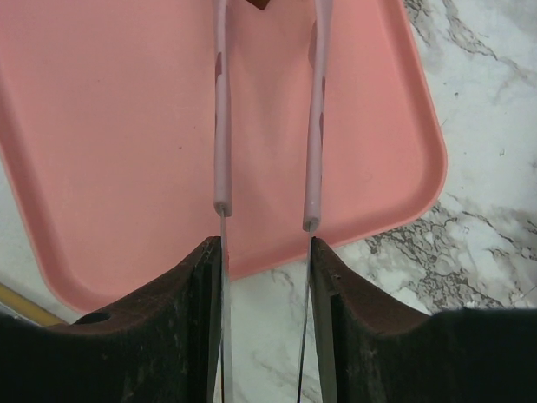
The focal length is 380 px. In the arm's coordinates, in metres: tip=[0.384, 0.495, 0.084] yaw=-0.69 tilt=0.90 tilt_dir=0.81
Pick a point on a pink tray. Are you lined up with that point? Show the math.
Pink tray: pixel (90, 56)
Where the gripper would land if it went straight down: (262, 233)
Error right in the picture: about -0.092 m
Error up in the picture: about 0.095 m
Picture right, in the arm's axes = (cos(yaw), sin(yaw)) = (cos(-0.69), sin(-0.69)) = (0.771, -0.637)
Picture up, in the arm's axes = (-sin(yaw), cos(yaw)) = (0.637, 0.771)
Move = error right * picture right + error up * picture up = -0.092 * (0.771, -0.637) + 0.095 * (0.637, 0.771) = (-0.010, 0.132) m
Target = tip + move = (0.384, 0.495) + (-0.010, 0.132) = (0.374, 0.627) m
Distance to move = sqrt((-0.010)^2 + 0.132^2) = 0.132 m
Lined up (within 0.02 m)? 0.132 >= 0.02, so no
